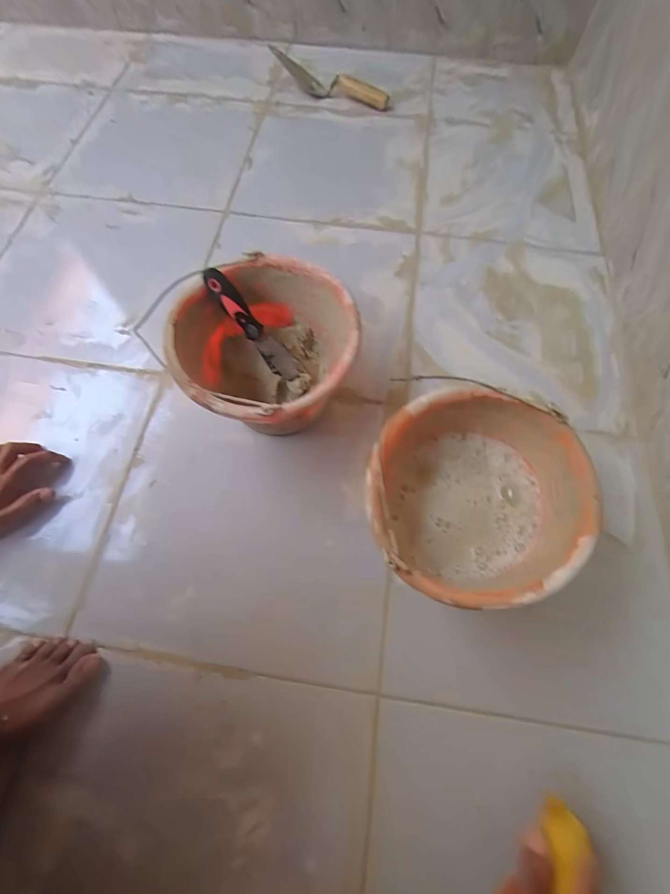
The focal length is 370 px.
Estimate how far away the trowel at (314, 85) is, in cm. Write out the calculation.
Edge pixels: (270, 51), (390, 99)
Physical span ≈ 32.7 cm
Apparent span = √((390 − 270)² + (99 − 51)²) = 129 px
Distance = focal length × physical span / apparent span = 370 × 32.7 / 129 = 93.8 cm
